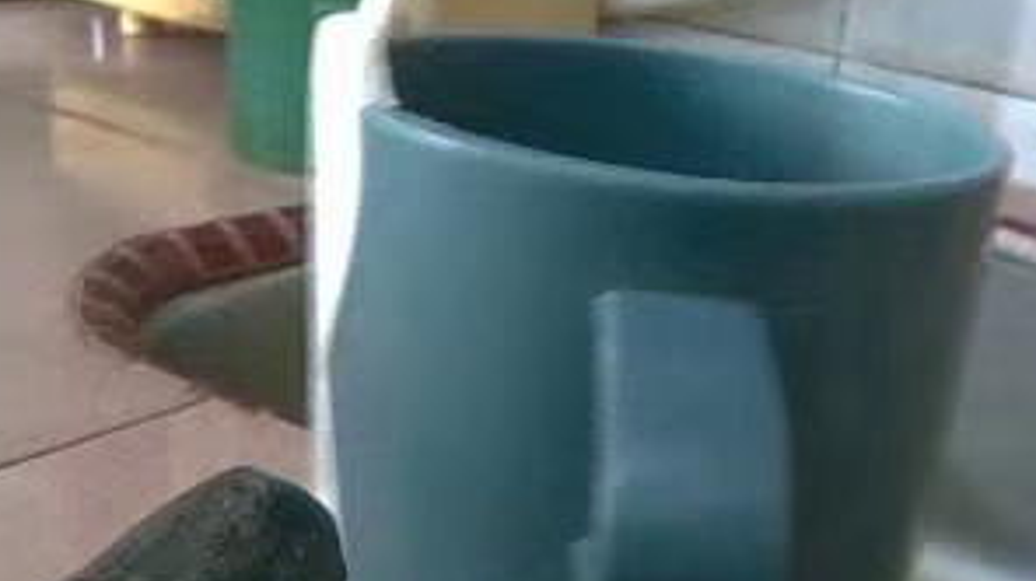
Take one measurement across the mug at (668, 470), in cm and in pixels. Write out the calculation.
Actual size ≈ 6.9 cm
Edge pixels: (317, 389), (914, 528)
Size in the image = √((914 − 317)² + (528 − 389)²) = 613 px
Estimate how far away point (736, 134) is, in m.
0.20
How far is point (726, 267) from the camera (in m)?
0.13
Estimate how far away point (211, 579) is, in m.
0.08
